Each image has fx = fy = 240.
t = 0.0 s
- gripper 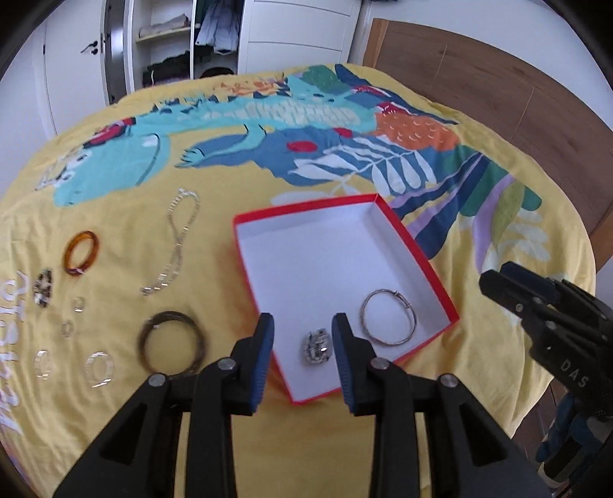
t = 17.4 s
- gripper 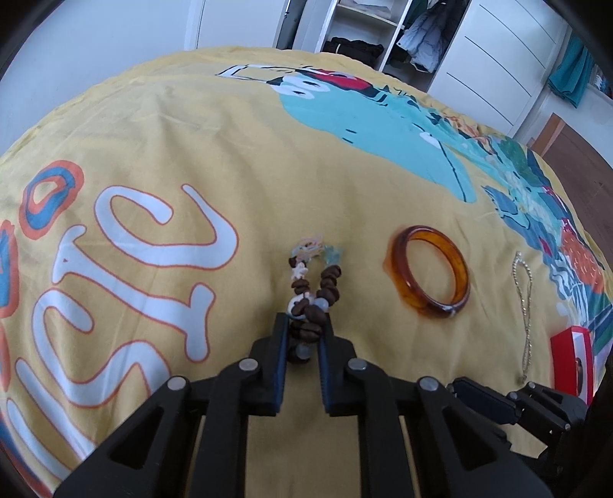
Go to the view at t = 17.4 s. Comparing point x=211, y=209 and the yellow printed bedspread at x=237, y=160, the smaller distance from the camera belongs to point x=211, y=209.
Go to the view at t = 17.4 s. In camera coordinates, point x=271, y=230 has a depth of 14.5 cm.
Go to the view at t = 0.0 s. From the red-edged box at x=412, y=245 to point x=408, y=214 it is 10.2 cm.
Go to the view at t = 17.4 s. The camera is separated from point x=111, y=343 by 7.6 cm.
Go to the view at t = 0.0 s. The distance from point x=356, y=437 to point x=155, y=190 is 42.4 cm.
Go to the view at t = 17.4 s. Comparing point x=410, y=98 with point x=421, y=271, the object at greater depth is point x=410, y=98.
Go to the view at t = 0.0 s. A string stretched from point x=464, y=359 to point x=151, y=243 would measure 42.2 cm.
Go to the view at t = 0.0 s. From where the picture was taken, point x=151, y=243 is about 26.3 cm away.
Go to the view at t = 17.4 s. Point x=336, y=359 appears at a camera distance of 8.3 cm.
